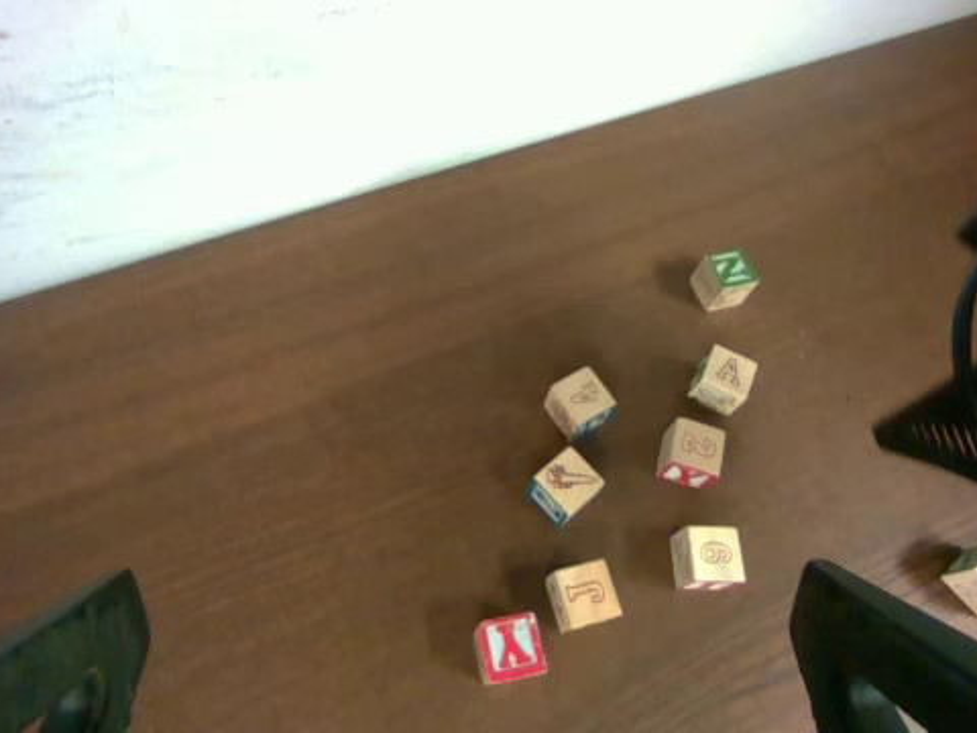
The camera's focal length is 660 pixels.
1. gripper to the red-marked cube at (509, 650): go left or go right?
right
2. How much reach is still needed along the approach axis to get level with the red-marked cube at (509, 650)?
16.9 centimeters
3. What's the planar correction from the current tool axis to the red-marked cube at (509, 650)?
right 1.9 centimeters / down 20.7 centimeters
